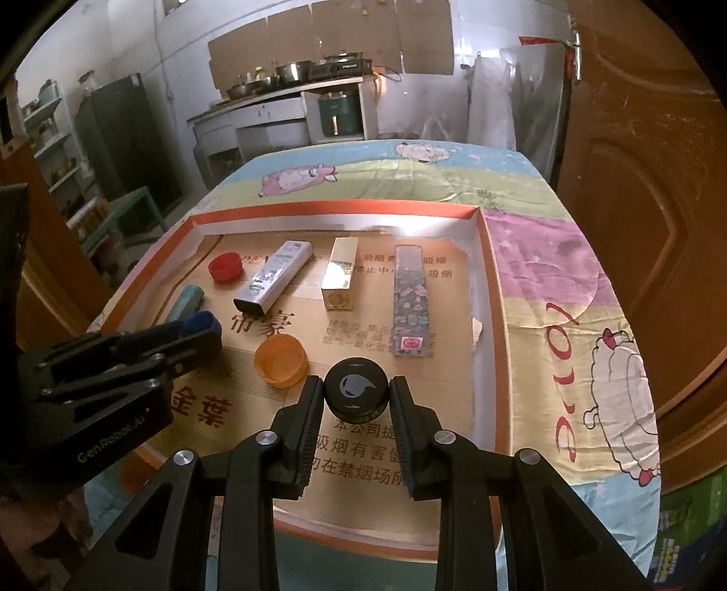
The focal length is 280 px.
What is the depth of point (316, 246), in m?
0.233
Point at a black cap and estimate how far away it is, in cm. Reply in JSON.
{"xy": [356, 390], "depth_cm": 11.7}
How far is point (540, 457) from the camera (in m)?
0.062
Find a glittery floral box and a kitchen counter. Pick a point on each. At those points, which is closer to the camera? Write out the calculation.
Glittery floral box: pixel (410, 300), depth ≈ 15.7 cm
Kitchen counter: pixel (272, 96), depth ≈ 116.1 cm
Comparison: 15.7 < 116.1
Closer: glittery floral box
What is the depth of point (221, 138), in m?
1.428
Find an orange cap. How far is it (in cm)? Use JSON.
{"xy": [280, 359], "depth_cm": 15.3}
